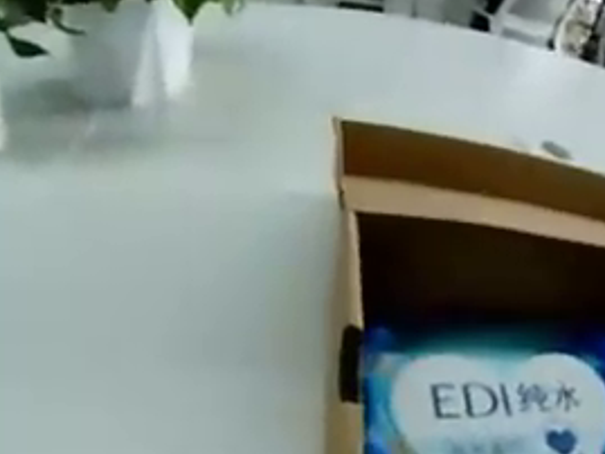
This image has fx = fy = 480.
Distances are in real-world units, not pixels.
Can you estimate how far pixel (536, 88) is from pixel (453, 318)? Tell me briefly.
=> The 3D distance between pixel (453, 318) and pixel (536, 88) comes to 583 millimeters.
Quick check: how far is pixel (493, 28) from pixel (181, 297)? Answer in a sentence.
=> Measured point to point, pixel (493, 28) and pixel (181, 297) are 2633 millimeters apart.
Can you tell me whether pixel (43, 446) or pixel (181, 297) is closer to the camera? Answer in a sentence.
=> Of pixel (43, 446) and pixel (181, 297), the shallower in depth is pixel (43, 446).
